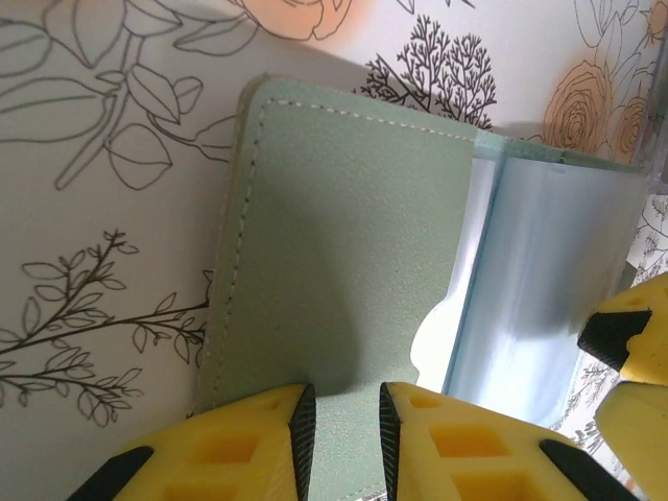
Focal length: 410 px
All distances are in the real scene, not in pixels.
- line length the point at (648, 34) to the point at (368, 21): 12.1 centimetres
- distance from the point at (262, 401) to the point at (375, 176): 4.9 centimetres
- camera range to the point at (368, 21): 7.8 centimetres
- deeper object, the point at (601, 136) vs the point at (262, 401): the point at (601, 136)
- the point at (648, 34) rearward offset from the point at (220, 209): 6.6 centimetres
